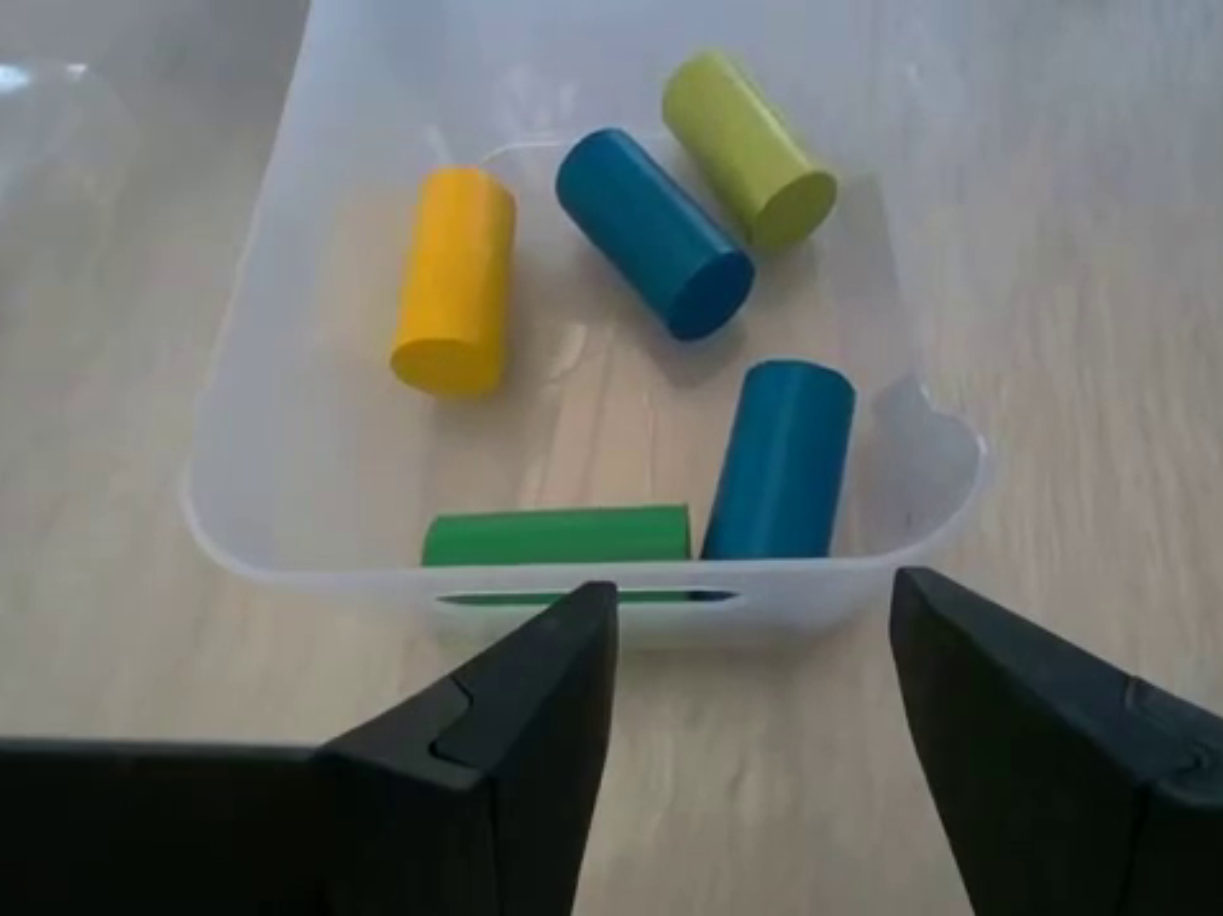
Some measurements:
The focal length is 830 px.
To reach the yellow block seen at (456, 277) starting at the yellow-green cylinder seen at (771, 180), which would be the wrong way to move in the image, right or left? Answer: right
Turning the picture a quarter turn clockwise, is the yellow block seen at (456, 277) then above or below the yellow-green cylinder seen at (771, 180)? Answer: above
